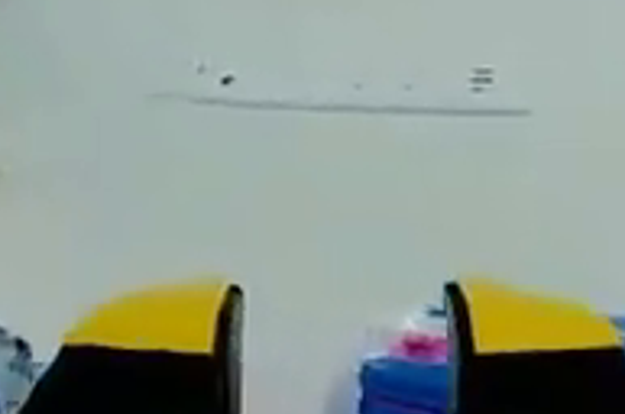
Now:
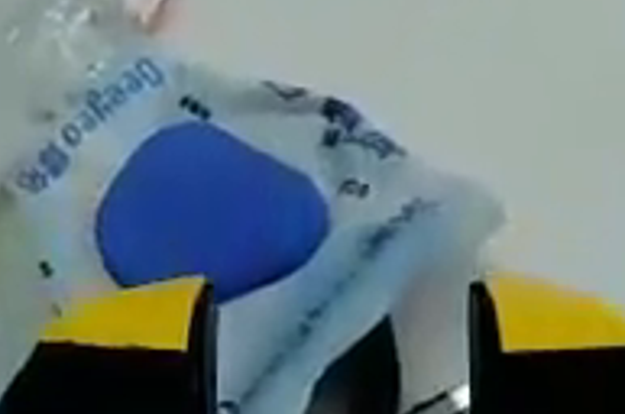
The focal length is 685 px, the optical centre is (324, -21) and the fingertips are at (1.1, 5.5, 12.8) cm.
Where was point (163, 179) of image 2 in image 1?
out of view
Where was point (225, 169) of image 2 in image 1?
out of view
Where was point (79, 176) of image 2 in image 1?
out of view
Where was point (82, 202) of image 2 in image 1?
out of view
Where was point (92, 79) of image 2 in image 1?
out of view
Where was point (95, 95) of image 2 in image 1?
out of view
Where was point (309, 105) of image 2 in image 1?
[6, 340]
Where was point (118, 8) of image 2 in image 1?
out of view
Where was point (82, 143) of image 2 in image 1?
out of view
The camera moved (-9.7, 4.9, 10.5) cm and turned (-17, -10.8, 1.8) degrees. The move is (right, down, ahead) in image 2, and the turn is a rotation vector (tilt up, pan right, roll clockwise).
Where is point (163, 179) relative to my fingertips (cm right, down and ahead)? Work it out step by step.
Match in image 1: out of view, so can't triangulate
Depth by eye ≈ 25.5 cm
Right of the camera ≈ -6.3 cm
Down from the camera ≈ 7.9 cm
From the fingertips = (right, down, depth) − fingertips = (-6.3, 7.9, 25.5) − (1.1, 5.5, 12.8) = (-7.4, 2.4, 12.7) cm
Between the fingers? no
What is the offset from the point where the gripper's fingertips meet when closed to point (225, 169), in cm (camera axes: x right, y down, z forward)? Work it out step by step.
Match in image 1: out of view, so can't triangulate
Depth by eye ≈ 24.9 cm
Right of the camera ≈ -3.8 cm
Down from the camera ≈ 7.2 cm
From the fingertips = (right, down, depth) − fingertips = (-3.8, 7.2, 24.9) − (1.1, 5.5, 12.8) = (-4.9, 1.7, 12.1) cm
Between the fingers? no
